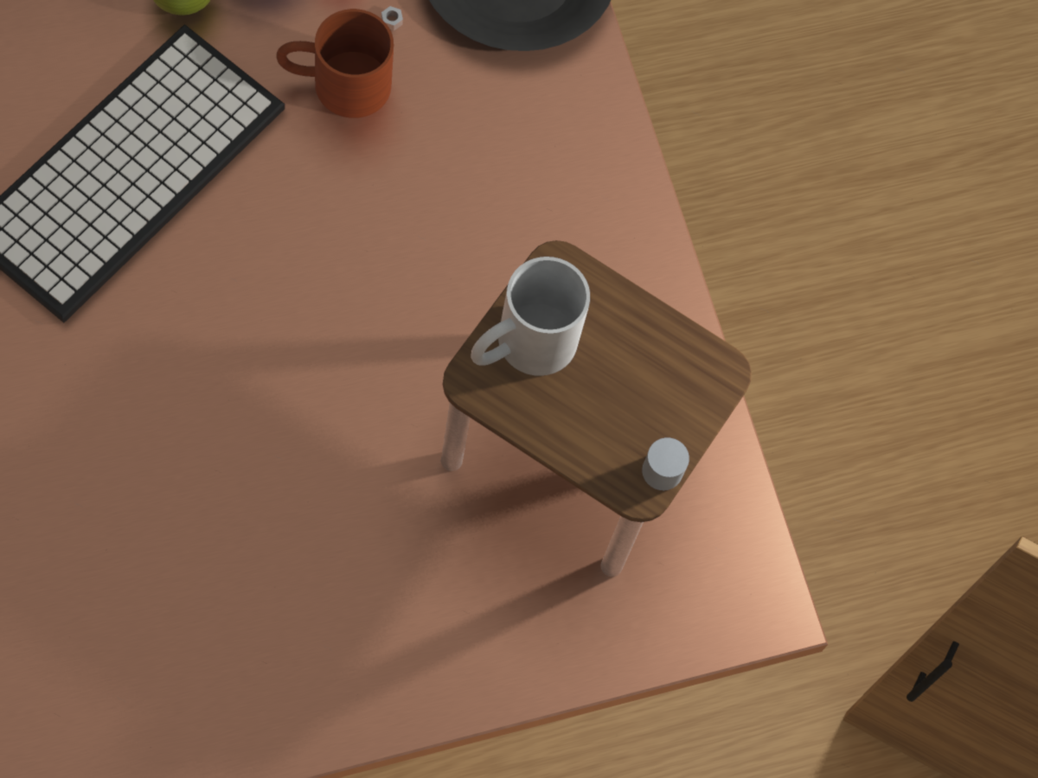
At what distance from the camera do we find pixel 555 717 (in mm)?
1881

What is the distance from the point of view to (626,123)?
2.09 meters

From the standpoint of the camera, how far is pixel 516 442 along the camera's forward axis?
176.4 cm

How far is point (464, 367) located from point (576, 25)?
481 mm

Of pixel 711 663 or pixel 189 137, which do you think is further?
pixel 189 137

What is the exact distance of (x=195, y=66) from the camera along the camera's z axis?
2.06 m

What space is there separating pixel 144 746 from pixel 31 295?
0.43m

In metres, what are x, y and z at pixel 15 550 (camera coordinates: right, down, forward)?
(-0.443, 0.142, 1.886)

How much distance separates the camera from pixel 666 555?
1935mm

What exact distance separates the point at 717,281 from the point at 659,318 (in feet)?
4.06

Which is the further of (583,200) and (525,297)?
(583,200)

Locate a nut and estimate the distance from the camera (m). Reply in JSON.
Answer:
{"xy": [393, 13], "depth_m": 2.111}

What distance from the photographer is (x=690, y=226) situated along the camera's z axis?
10.065ft

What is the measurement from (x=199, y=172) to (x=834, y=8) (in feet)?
4.84

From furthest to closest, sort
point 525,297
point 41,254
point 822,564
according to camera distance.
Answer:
1. point 822,564
2. point 41,254
3. point 525,297

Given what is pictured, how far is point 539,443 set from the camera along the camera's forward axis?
1765 millimetres

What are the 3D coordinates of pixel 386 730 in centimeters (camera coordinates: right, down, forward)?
(-11.5, 29.6, 185.5)

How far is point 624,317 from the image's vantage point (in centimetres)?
181.3
